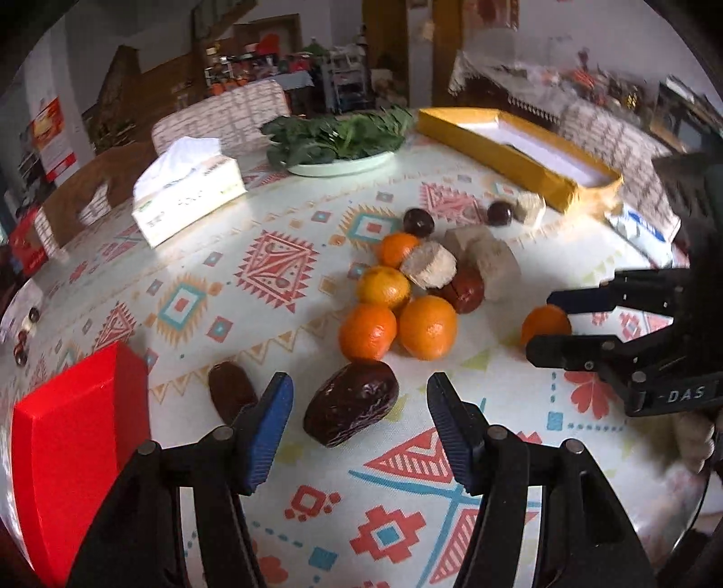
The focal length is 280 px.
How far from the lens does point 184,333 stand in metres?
0.186

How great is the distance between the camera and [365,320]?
0.480 feet

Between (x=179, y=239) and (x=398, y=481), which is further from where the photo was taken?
(x=179, y=239)

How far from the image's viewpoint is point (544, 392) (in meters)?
0.139

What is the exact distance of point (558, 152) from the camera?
1.219 feet

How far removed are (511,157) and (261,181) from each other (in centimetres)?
33.1

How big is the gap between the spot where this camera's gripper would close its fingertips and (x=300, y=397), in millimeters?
45

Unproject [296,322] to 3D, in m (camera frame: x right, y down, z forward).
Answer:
(-0.043, 0.012, 0.186)

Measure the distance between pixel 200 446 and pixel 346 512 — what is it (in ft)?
0.284

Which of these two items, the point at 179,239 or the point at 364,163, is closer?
the point at 179,239

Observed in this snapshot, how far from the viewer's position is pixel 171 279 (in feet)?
0.742

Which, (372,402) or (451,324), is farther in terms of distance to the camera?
(451,324)

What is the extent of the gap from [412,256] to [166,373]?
0.636ft

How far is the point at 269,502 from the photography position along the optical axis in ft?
0.372

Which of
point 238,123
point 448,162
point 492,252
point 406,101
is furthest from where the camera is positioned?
point 406,101

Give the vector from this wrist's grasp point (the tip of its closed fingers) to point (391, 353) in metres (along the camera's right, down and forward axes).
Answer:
(0.019, -0.005, 0.036)

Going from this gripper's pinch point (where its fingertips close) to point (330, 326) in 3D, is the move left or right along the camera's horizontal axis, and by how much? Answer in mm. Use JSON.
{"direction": "left", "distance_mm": 20}

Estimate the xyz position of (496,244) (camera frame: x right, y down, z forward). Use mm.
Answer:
(97, -43, 178)

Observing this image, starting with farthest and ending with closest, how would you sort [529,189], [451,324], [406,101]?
[406,101] > [529,189] > [451,324]

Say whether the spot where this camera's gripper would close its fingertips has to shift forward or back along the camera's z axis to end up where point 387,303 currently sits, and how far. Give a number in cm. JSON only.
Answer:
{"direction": "forward", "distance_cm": 2.8}

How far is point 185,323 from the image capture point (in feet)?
0.627

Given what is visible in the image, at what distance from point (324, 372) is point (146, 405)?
5.33 inches

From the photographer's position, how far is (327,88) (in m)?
2.894

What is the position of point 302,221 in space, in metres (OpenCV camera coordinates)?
(-0.057, -0.081, 0.260)

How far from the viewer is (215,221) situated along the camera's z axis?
28.1cm

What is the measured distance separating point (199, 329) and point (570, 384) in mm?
267

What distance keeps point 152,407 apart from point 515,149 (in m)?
0.550
